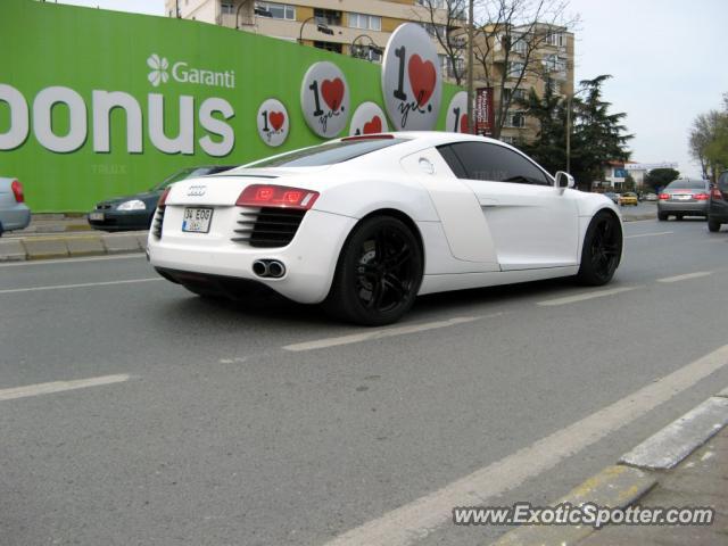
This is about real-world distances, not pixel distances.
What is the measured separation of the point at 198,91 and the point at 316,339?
16528 millimetres

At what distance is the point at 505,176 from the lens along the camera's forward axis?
622 centimetres

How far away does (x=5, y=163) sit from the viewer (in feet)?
53.8

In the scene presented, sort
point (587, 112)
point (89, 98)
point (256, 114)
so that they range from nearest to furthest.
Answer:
point (89, 98), point (256, 114), point (587, 112)

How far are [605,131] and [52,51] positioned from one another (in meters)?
64.8

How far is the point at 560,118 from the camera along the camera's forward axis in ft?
236

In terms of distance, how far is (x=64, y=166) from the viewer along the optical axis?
56.5ft

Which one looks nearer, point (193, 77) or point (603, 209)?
point (603, 209)

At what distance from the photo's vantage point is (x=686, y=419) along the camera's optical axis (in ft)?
10.4

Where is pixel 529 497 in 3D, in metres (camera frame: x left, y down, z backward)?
(-0.57, 0.77, -2.48)

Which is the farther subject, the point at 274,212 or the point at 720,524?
the point at 274,212

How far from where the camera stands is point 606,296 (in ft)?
22.0

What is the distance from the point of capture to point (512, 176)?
6.30 m

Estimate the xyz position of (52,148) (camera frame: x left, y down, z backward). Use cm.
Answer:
(730, -292, -1698)

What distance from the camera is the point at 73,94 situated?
56.7 feet

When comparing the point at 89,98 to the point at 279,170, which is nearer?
the point at 279,170

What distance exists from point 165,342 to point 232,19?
57.5 metres

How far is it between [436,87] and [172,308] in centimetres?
2233

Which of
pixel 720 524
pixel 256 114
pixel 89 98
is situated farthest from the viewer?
pixel 256 114

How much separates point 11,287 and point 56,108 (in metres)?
11.6

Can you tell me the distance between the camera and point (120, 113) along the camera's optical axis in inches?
712

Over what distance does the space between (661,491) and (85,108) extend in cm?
1750

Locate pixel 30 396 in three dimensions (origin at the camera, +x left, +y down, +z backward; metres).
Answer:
(1.57, 0.58, -3.39)
